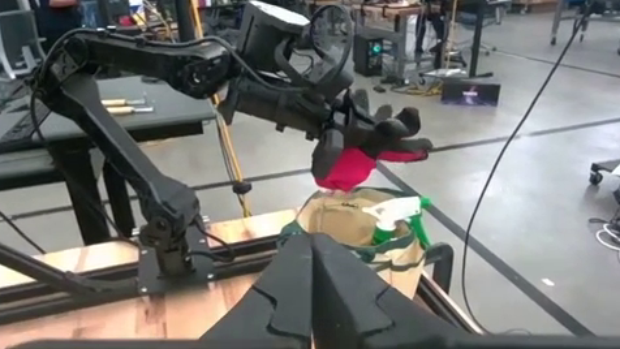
How far off is the green spray bottle near (396, 214) from whoever took this picture, in m? Number only. 0.60
From the camera, how far is point (577, 169), in m? Number only. 3.01
How far from the camera would you say point (461, 59) is, in m? Number only. 5.06
how far point (577, 169) from point (468, 48)
Use m. Number only. 2.66
What distance is point (608, 274) from the camera at, in m? Number only. 2.06
